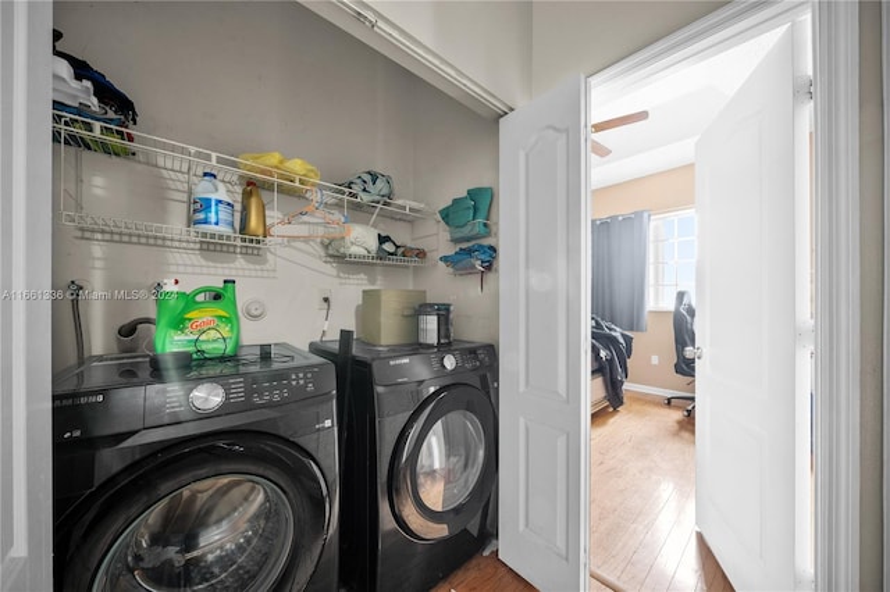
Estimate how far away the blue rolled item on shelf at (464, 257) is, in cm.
166.2
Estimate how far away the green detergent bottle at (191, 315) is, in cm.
108.4
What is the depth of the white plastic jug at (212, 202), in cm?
117.2
